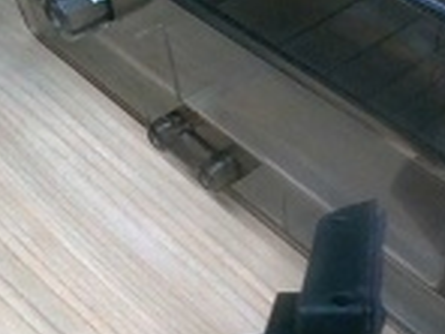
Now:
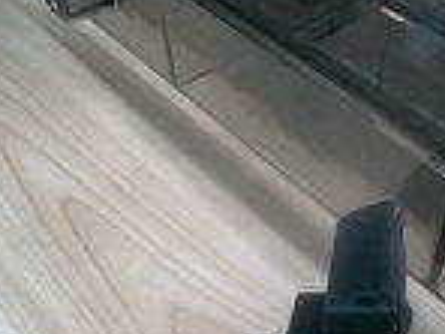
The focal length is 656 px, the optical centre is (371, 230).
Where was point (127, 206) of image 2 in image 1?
[22, 278]
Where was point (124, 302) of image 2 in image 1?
out of view
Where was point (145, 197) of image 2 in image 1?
[43, 267]
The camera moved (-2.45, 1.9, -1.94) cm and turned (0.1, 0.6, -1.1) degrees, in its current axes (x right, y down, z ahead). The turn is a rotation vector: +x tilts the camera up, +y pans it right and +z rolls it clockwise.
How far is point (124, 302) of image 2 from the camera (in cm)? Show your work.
Match in image 1: out of view, so can't triangulate
Estimated depth ≈ 19.3 cm
